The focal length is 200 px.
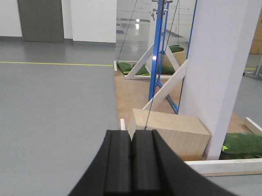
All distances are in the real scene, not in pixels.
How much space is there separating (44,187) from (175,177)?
1296 millimetres

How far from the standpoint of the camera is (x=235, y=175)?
132.3 centimetres

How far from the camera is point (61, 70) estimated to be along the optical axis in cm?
302.6

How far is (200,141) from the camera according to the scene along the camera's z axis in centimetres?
128.6

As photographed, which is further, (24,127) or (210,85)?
(24,127)

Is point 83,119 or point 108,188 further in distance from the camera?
point 83,119

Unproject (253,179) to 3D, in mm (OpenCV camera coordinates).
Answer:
(776, 558, 1299)

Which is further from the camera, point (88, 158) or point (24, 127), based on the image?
point (24, 127)

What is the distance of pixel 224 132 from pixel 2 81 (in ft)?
8.374

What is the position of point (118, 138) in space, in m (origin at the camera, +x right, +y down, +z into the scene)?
(-0.007, 0.026, 0.114)

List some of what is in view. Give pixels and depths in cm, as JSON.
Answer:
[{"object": "white pillar", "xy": [221, 73], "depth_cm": 118.2}, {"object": "thin blue door", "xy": [157, 53], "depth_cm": 170.7}]

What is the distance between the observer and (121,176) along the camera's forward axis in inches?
3.48

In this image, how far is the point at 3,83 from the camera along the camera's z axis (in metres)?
2.474

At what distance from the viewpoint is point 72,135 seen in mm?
1607

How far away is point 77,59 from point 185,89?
244.5cm

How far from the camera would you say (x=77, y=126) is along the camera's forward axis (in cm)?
172.8

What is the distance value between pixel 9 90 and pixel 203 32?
2115 mm

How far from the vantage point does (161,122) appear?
128.2cm
